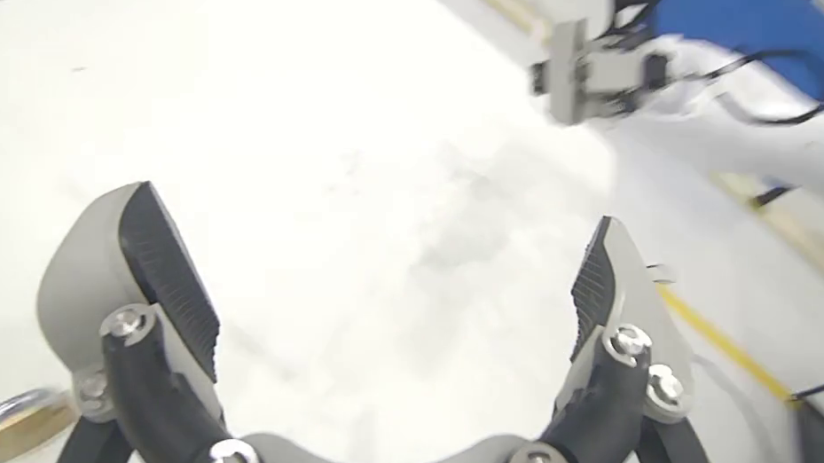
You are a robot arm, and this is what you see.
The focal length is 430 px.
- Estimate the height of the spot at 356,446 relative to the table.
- 0.000 metres.
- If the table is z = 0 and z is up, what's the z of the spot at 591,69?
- 0.208 metres.
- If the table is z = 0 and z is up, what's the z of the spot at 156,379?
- 0.197 metres.
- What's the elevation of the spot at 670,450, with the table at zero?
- 0.226 metres.
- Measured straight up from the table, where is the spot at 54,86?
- 0.000 metres.
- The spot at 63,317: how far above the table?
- 0.183 metres.
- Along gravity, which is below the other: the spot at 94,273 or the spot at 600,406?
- The spot at 94,273.
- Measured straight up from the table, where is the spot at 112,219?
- 0.191 metres.
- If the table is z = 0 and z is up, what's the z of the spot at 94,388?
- 0.182 metres.
